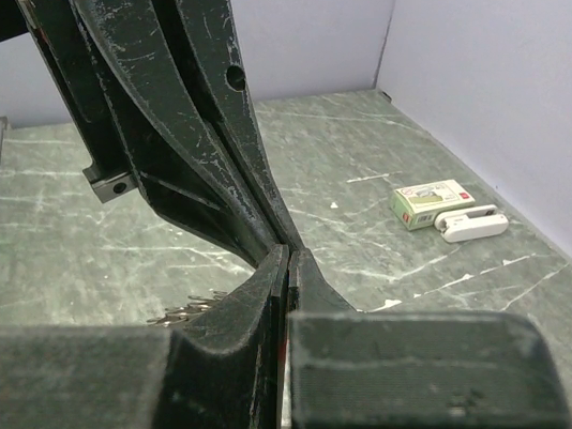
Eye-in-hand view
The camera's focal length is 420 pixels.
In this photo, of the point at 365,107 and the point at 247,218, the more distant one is the point at 365,107.
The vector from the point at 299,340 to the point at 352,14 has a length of 893 millimeters.
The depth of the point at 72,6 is 132 millimeters.
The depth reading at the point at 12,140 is 672 millimeters.
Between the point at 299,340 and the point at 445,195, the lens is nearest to the point at 299,340.
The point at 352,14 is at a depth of 818 millimeters.
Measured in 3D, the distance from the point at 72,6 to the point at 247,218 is 88 millimeters.
